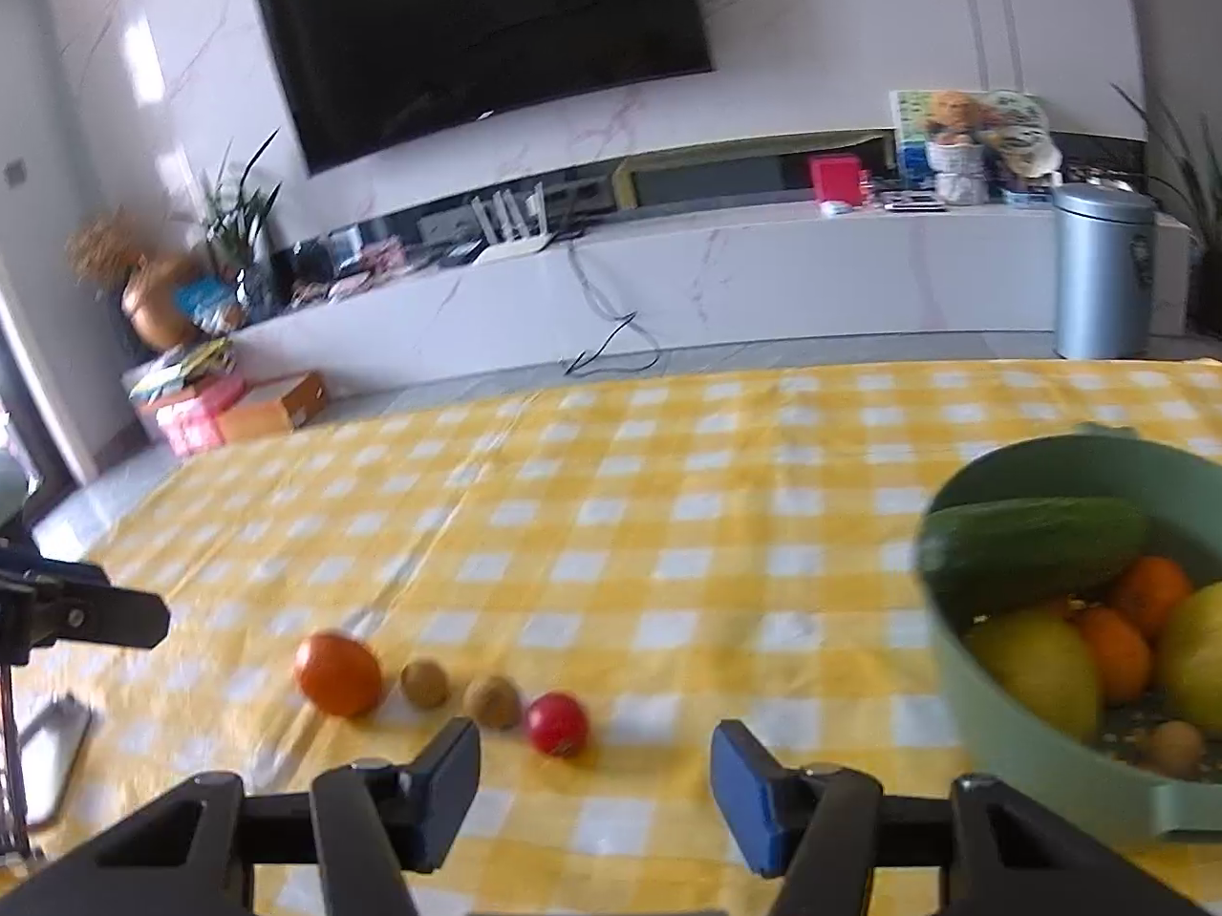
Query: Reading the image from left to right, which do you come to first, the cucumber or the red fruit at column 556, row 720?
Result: the red fruit
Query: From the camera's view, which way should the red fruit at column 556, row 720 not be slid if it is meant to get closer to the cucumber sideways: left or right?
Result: left
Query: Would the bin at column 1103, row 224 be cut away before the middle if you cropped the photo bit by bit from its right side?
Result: yes
